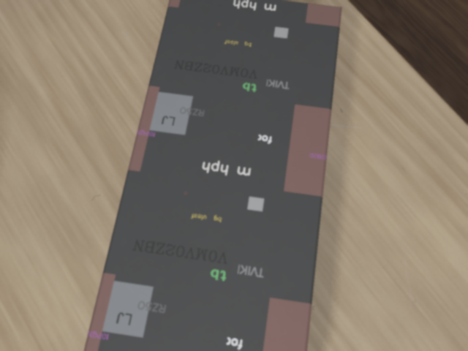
camera range to point (306, 248): 0.186 m.
foreground pick, point (271, 303) vs point (311, 99): Point (271, 303).
nearer to lens (point (212, 102) / point (325, 210)): Point (212, 102).
estimated depth of point (189, 228): 0.189 m.
point (306, 248) → point (189, 228) length: 0.036 m.
